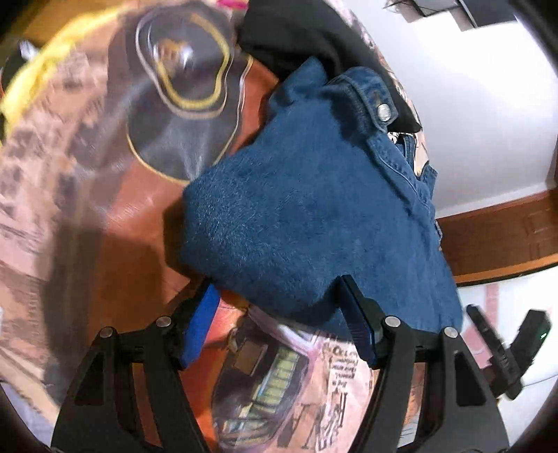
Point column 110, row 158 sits 84 mm from the camera.
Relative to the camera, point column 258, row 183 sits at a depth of 119 mm.
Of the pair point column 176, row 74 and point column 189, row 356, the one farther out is point column 176, row 74.
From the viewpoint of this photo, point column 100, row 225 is 82 mm away.
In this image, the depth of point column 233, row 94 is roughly 139 mm.
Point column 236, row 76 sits 139 mm from the camera.
